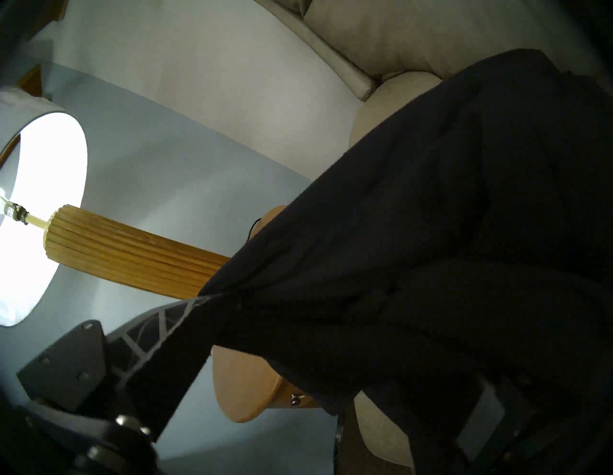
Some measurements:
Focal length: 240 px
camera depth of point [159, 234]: 834mm
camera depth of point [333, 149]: 1201mm
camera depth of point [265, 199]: 1168mm
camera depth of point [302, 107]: 1009mm
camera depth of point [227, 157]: 1130mm
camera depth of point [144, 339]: 68mm
